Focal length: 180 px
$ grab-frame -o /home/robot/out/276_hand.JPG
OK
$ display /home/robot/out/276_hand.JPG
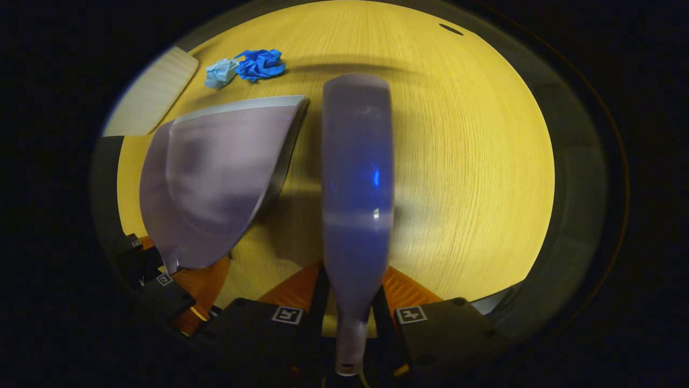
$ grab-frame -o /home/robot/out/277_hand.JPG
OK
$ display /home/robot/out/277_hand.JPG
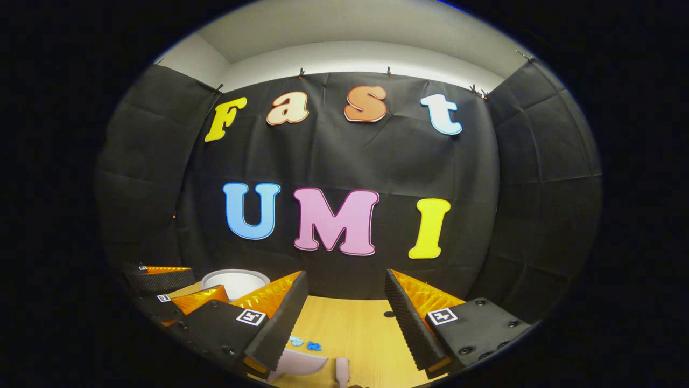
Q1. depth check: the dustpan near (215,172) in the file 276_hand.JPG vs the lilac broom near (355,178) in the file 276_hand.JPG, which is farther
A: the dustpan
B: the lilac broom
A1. A: the dustpan

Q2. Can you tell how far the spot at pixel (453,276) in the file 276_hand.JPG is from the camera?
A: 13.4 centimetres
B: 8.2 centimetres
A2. A: 13.4 centimetres

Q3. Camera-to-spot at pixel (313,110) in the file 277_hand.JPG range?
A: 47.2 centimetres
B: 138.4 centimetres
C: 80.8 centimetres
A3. C: 80.8 centimetres

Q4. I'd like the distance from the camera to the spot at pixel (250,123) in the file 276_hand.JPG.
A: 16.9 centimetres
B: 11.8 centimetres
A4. B: 11.8 centimetres

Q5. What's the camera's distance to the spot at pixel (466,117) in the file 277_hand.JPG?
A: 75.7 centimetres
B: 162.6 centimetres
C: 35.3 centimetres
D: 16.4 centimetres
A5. A: 75.7 centimetres

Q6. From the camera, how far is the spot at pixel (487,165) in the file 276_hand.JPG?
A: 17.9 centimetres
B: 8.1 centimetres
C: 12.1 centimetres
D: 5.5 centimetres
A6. C: 12.1 centimetres

